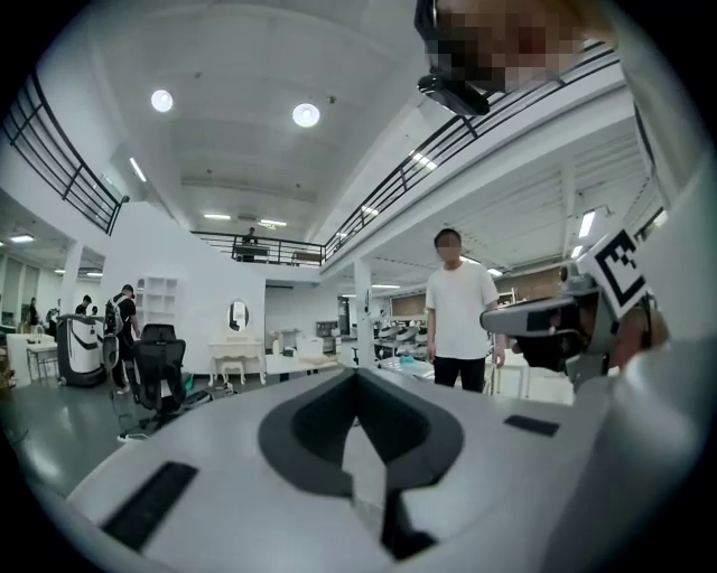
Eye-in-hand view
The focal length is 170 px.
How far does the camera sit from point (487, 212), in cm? About 215.9 centimeters.
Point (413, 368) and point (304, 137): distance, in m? Around 6.059 meters, point to point.
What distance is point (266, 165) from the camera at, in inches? Estimated at 171.8 inches.
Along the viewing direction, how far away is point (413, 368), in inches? Around 95.3 inches.
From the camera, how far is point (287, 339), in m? Point (287, 339) sits about 5.638 meters away.
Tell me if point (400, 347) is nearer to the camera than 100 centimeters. no
